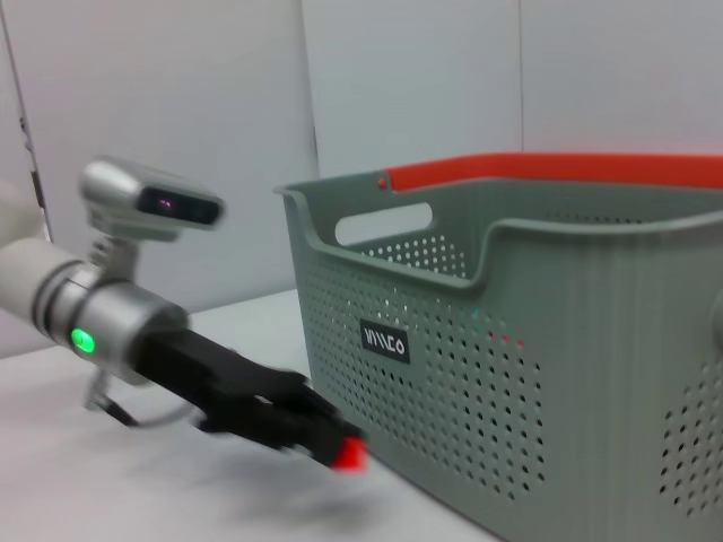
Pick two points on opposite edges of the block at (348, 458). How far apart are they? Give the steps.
True span ≈ 2.1 cm
Edges: (348, 437), (348, 471)
Span in pixels = 471 − 437 = 34 px
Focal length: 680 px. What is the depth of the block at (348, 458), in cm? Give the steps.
Depth = focal length × true span / span in pixels = 680 × 2.1 / 34 = 42.0 cm
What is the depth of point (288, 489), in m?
0.50
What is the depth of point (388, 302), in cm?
44.4
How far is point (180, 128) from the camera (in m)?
0.90
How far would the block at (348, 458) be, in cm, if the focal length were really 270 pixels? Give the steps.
Depth = focal length × true span / span in pixels = 270 × 2.1 / 34 = 16.7 cm
